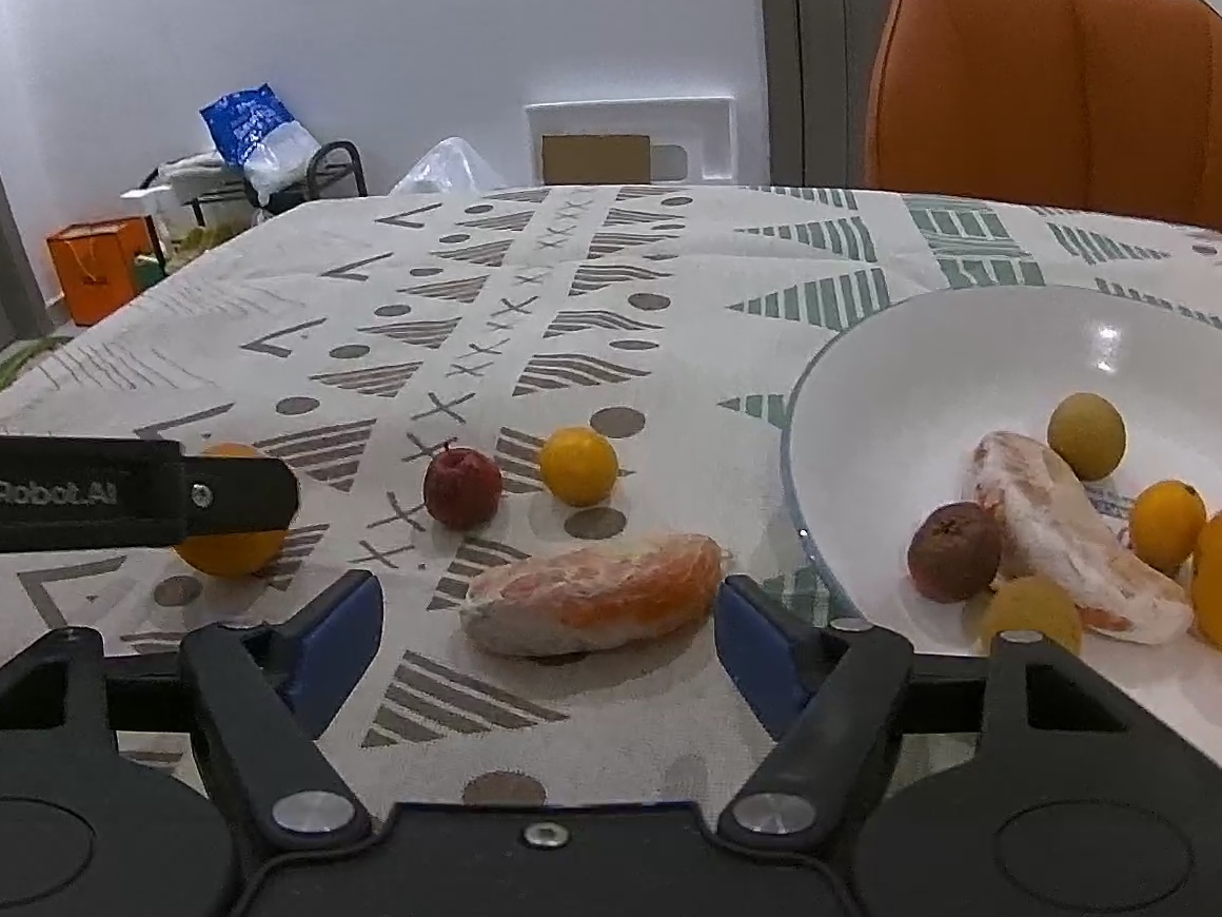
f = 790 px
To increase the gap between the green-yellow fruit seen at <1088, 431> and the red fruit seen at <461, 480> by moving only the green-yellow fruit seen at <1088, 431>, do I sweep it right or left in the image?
Right
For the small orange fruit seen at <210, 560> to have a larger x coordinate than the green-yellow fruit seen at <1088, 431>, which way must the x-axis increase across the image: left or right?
Left
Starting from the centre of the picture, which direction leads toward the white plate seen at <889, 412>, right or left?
Right
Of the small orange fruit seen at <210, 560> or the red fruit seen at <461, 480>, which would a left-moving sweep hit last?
The small orange fruit
